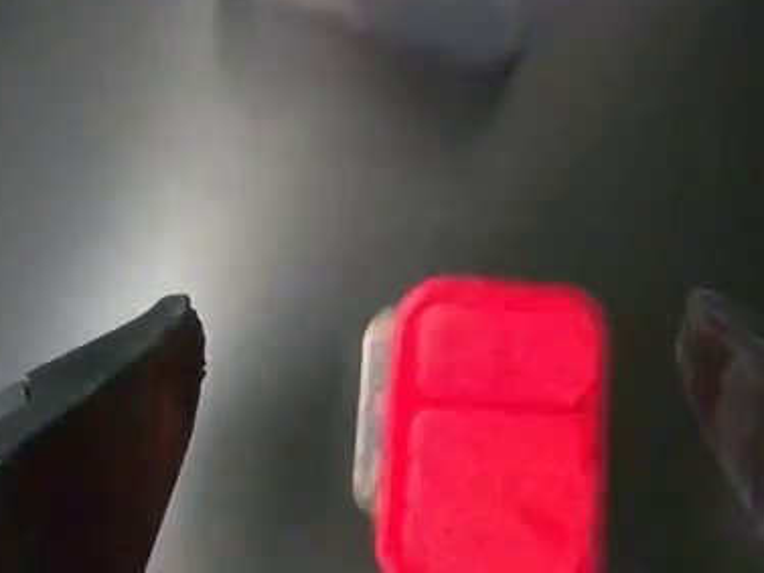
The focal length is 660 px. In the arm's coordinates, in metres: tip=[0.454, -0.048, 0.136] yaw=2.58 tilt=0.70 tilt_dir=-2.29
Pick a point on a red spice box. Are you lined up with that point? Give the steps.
Red spice box: at (495, 422)
Going straight down, the gripper lands at: (398, 365)
Offset right in the image ~ 0.022 m
Offset up in the image ~ -0.013 m
Image right, in the arm's axes = (cos(yaw), sin(yaw)) = (cos(2.58), sin(2.58)) = (-0.846, 0.533)
Image up, in the arm's axes = (-sin(yaw), cos(yaw)) = (-0.533, -0.846)
Move = offset right * image right + offset up * image up = 0.022 * (-0.846, 0.533) + (-0.013) * (-0.533, -0.846) = (-0.012, 0.023) m
Goal = tip + move = (0.454, -0.048) + (-0.012, 0.023) = (0.442, -0.025) m
Distance to move = sqrt((-0.012)**2 + 0.023**2) = 0.026 m
Lined up (within 0.02 m)? 0.026 >= 0.02, so no
